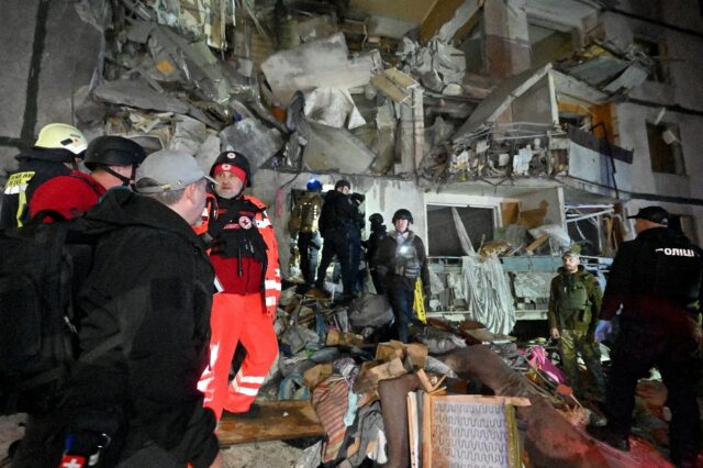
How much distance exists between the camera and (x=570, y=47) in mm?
14898

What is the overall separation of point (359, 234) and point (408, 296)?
1.67 meters

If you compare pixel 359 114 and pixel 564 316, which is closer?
pixel 564 316

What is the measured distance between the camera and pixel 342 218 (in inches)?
255

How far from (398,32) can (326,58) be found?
821 cm

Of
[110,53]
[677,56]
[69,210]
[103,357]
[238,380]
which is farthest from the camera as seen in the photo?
[677,56]

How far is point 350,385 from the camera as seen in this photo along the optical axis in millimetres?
3984

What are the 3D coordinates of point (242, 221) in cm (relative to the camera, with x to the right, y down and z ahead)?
(-96, -11, 299)

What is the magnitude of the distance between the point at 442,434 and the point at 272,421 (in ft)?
5.71

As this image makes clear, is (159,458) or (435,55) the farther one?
(435,55)

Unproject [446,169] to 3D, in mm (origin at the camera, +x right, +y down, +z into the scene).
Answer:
(2669, -1805, 9578)

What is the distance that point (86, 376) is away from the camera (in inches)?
44.0

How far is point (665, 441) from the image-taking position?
4242mm

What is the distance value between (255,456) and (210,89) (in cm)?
741

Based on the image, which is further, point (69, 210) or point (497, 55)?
point (497, 55)

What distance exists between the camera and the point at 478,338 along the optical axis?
5.88 m

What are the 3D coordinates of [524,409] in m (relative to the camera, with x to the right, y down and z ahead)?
(1.88, 1.90, 3.70)

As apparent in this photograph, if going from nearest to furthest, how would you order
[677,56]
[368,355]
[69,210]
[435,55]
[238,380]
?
[69,210]
[238,380]
[368,355]
[435,55]
[677,56]

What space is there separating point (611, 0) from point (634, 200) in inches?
325

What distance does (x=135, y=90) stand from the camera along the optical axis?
617 centimetres

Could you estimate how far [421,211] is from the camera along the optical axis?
991cm

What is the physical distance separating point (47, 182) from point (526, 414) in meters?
4.69

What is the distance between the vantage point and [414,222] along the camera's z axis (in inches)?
381
